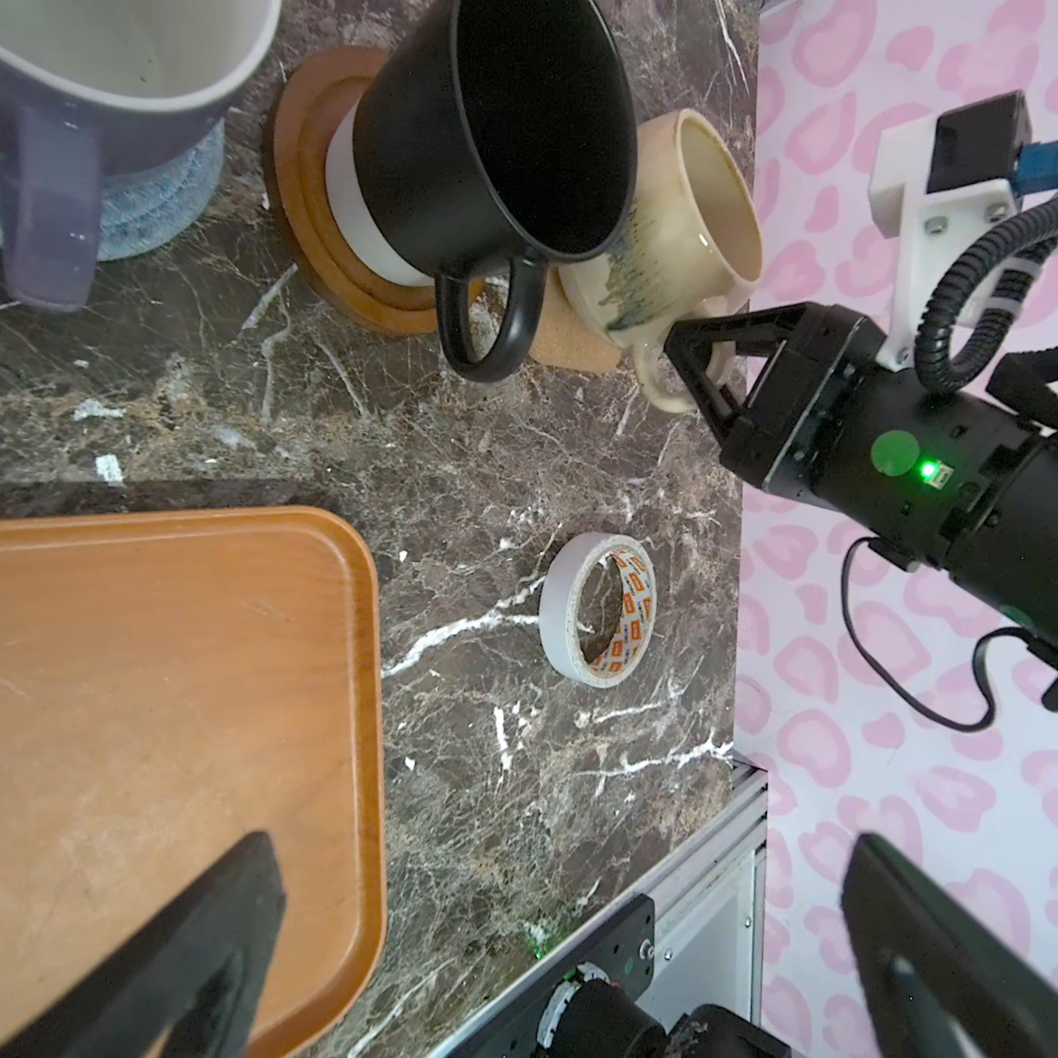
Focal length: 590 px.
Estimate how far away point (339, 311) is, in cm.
25.9
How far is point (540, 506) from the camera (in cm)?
35.9
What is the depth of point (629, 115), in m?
0.224
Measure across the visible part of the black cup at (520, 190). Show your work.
True size ≈ 10.1 cm
Endpoints: (361, 190), (633, 190)
Apparent size = 633 − 361 = 272 px
